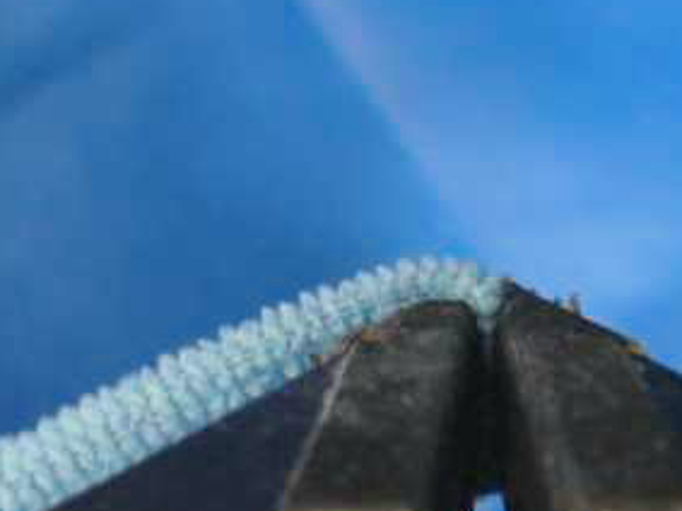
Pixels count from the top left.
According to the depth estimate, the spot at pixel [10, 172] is 30.0 centimeters from the camera.
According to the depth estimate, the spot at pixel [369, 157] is 30.8 centimeters from the camera.
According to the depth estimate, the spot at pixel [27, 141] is 30.1 centimeters from the camera.
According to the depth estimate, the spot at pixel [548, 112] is 31.4 centimeters from the camera.
